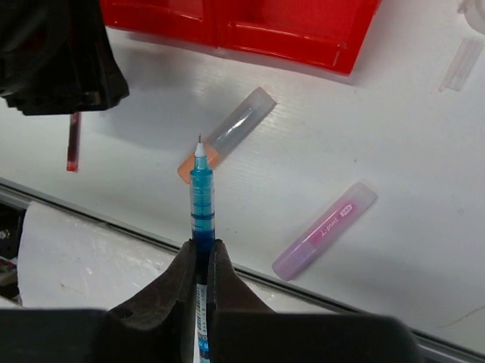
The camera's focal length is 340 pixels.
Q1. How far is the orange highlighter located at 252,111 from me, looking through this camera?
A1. 332 mm.

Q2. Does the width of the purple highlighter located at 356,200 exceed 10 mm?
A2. Yep

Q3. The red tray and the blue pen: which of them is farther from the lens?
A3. The red tray is the more distant one.

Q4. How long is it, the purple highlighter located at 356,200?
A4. around 120 mm

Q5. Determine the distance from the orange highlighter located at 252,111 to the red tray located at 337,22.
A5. It's about 108 mm.

